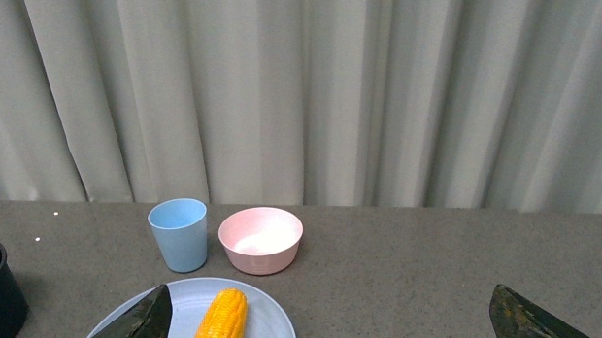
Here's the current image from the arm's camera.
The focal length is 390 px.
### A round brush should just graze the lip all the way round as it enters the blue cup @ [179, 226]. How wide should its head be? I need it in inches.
2.8

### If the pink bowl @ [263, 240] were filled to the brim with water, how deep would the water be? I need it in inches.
1.7

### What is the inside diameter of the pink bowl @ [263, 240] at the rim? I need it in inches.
4.5

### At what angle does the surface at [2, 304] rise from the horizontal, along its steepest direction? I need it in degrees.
86

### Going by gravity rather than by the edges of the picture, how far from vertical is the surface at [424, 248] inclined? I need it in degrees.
90

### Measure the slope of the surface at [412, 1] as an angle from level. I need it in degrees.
87

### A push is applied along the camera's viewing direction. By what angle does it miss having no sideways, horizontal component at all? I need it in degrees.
65

